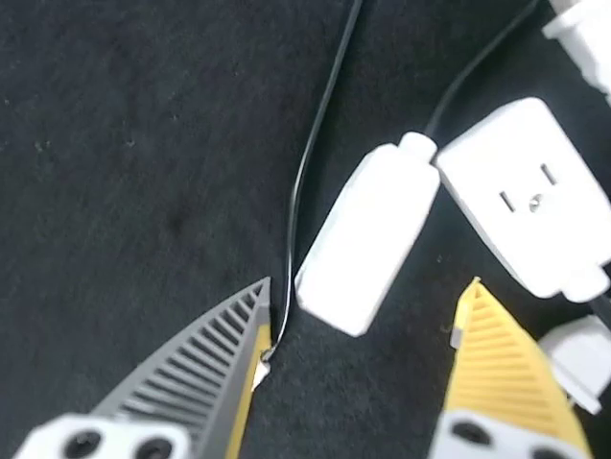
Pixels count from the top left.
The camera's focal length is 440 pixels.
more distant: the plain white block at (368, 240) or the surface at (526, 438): the plain white block at (368, 240)
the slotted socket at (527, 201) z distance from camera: 11.7 cm
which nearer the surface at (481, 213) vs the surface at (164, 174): the surface at (481, 213)
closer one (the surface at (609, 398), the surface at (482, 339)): the surface at (482, 339)
